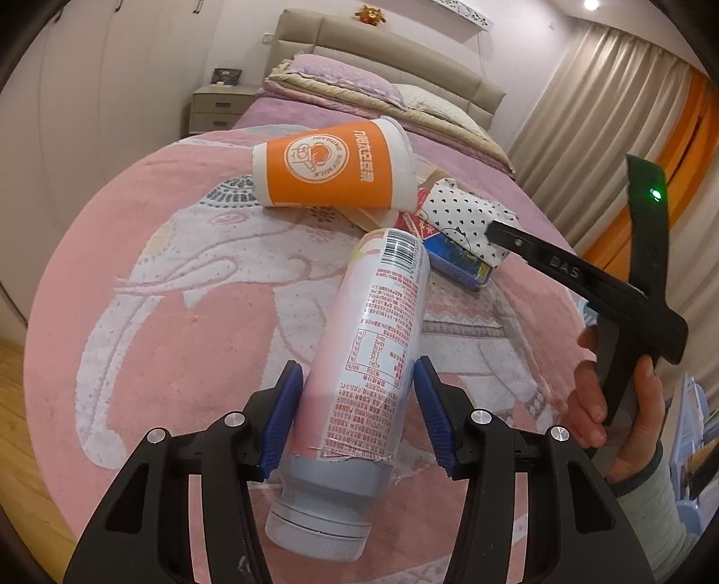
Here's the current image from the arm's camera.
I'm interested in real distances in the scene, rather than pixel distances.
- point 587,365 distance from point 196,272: 27.2cm
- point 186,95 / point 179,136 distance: 31.2cm
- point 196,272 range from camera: 15.2cm
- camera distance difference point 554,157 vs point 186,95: 45.7cm
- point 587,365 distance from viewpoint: 14.3cm
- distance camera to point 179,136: 140.1cm
